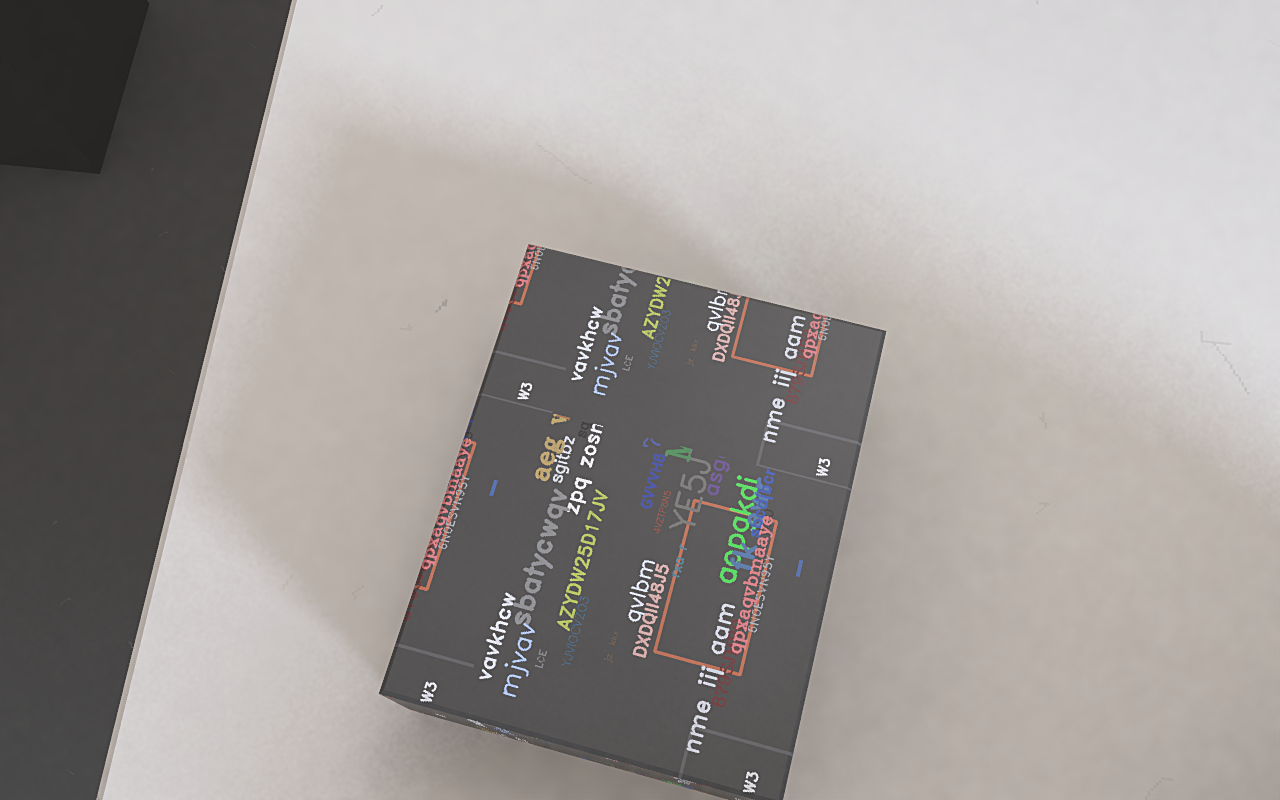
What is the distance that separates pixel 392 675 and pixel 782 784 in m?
0.07

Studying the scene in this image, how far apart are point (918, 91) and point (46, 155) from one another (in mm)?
1264

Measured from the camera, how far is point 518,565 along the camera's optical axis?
20.4 cm

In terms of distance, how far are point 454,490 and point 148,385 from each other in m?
1.15

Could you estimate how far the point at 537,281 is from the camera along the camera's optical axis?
0.726ft

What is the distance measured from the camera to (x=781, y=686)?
197 mm

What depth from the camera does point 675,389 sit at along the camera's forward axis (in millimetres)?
214

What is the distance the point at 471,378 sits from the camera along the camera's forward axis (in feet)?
0.81

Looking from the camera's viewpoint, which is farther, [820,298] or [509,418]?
[820,298]

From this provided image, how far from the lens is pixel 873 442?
0.24m

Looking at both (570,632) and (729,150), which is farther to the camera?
(729,150)

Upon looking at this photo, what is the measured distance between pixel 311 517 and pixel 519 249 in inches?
2.73

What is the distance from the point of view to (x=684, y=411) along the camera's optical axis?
213mm

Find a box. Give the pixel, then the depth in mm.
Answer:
[642, 526], 206 mm

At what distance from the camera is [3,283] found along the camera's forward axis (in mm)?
1297

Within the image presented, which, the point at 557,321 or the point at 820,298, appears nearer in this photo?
the point at 557,321

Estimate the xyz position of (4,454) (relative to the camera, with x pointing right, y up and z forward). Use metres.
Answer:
(-0.640, -0.055, 1.235)

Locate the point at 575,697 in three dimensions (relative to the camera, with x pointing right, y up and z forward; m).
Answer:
(-0.010, -0.048, 0.197)
